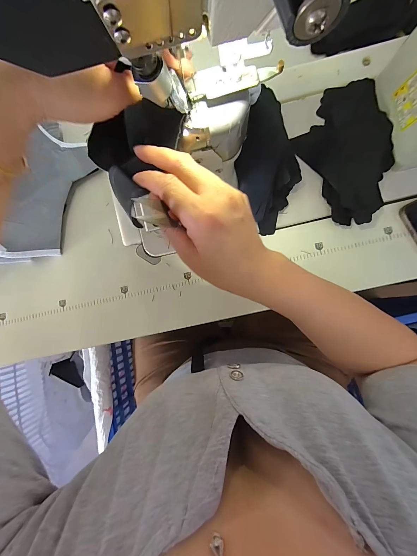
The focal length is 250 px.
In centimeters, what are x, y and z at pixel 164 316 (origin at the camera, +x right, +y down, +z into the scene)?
(-6.7, 5.8, 37.7)

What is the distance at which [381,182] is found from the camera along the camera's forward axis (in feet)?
1.197

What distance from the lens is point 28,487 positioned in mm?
179

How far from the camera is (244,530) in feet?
0.488

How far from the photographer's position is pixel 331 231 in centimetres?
36.9

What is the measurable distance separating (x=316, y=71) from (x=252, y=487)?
1.686ft

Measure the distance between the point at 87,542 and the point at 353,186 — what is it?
0.441 meters

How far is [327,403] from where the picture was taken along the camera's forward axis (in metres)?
0.201

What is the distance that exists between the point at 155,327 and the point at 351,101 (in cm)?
42.4

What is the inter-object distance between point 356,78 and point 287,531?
1.680ft

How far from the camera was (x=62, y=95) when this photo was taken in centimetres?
17.2

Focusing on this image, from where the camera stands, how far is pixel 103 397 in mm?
513

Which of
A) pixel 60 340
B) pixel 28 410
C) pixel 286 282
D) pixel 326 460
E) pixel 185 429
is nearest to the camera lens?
pixel 326 460

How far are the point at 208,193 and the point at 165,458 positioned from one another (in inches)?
7.79

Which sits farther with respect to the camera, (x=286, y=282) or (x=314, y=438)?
(x=286, y=282)

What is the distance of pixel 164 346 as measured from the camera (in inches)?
19.82

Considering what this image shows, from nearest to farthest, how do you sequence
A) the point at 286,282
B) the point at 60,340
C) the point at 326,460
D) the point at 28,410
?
the point at 326,460 < the point at 286,282 < the point at 60,340 < the point at 28,410

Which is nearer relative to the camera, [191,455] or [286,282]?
[191,455]

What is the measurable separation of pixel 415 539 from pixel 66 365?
92.2cm

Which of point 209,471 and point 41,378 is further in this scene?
point 41,378

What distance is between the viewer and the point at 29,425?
826 millimetres

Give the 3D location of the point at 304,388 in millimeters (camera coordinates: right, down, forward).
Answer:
(82, 95, 215)

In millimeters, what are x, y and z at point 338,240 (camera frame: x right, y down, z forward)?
(190, -54, 367)
